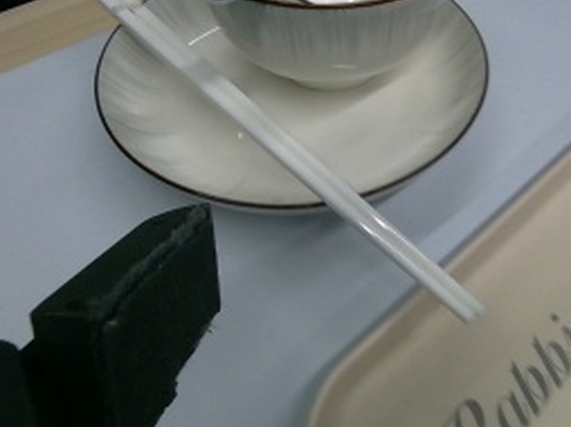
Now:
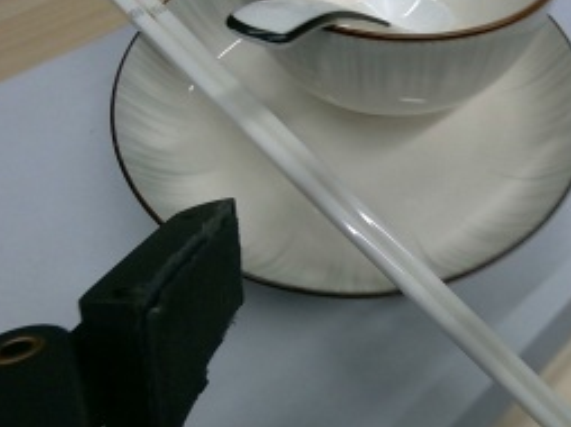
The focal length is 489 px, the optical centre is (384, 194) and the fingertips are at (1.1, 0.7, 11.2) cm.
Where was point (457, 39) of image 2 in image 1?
[363, 7]
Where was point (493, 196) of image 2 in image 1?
[412, 147]
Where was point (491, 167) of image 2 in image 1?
[413, 126]
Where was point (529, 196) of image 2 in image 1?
[438, 143]
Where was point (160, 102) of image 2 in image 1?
[139, 81]
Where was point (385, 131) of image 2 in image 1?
[330, 101]
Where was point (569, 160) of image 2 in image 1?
[469, 112]
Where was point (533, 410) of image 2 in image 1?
[438, 293]
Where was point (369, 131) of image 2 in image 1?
[317, 101]
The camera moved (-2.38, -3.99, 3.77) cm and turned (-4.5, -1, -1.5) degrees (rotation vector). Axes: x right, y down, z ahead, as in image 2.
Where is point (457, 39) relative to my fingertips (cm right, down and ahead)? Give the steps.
Match in image 1: (363, 7)
Lens distortion: small
Corrected for the turn = (363, 7) rotated by (4.5, 1, 1.5) degrees = (377, -39)
Parallax in x = 377 - 457 = -80 px
Pixels from centre = 377 - 384 = -7 px
Depth = (focal length · move right - pixels from centre · move ahead) / parallax = (489 · (-2.38) - (-7) · 3.77) / (-80) = (-1163.82 - (-26.39)) / (-80) = -1137.43 / (-80) = 14.2 cm
Right of the camera = (x - centre x) · depth / focal length = (457 - 384) · 14.2 / 489 = 2.1 cm
Down from the camera = (y - centre y) · depth / focal length = (39 - 194) · 14.2 / 489 = -4.5 cm
Offset = (right, down, depth) - fingertips = (2.1, -4.5, 14.2) - (1.1, 0.7, 11.2) = (1.0, -5.2, 3.0) cm
Is that point where the fingertips would close? no
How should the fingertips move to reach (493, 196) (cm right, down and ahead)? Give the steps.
Match in image 1: (412, 147)
Lens distortion: small
Corrected for the turn = (412, 147) rotated by (4.5, 1, 1.5) degrees = (423, 109)
Parallax in y = 109 - 196 = -87 px
Pixels from centre = 109 - 194 = -85 px
Depth = (focal length · move down - pixels from centre · move ahead) / parallax = (489 · (-3.99) - (-85) · 3.77) / (-87) = (-1951.11 - (-320.45)) / (-87) = -1630.66 / (-87) = 18.7 cm
Right of the camera = (x - centre x) · depth / focal length = (493 - 384) · 18.7 / 489 = 4.2 cm
Down from the camera = (y - centre y) · depth / focal length = (196 - 194) · 18.7 / 489 = 0.1 cm
Offset = (right, down, depth) - fingertips = (4.2, 0.1, 18.7) - (1.1, 0.7, 11.2) = (3.1, -0.6, 7.5) cm
Is that point where the fingertips would close? no
